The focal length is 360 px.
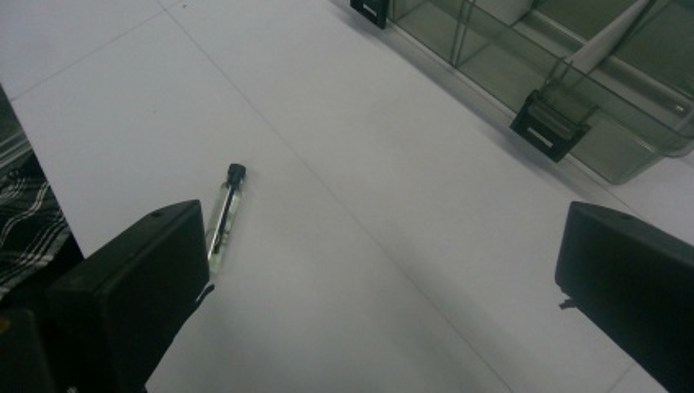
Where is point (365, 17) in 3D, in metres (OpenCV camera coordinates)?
(0.011, -0.103, 0.205)

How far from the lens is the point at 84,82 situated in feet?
0.689

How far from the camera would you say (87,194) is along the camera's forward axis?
0.588ft

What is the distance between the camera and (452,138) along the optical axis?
0.174m

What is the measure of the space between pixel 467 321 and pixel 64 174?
0.210m

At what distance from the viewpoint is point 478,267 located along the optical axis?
0.149 meters

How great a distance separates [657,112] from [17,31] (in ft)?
1.232

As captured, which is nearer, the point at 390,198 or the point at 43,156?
the point at 390,198

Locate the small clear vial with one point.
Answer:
[223,215]

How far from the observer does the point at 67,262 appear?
0.223 m

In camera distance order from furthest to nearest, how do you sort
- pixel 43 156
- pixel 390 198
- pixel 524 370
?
pixel 43 156
pixel 390 198
pixel 524 370

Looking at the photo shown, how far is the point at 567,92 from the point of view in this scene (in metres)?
0.137

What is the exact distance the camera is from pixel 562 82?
13.7 centimetres

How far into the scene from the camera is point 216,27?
220 millimetres

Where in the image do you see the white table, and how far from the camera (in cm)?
(344, 203), 16.5 cm

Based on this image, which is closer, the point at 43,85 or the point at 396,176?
the point at 396,176

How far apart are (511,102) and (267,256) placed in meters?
0.135

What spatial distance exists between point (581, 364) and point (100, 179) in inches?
9.11

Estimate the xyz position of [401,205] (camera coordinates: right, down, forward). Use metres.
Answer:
(0.025, 0.004, 0.163)
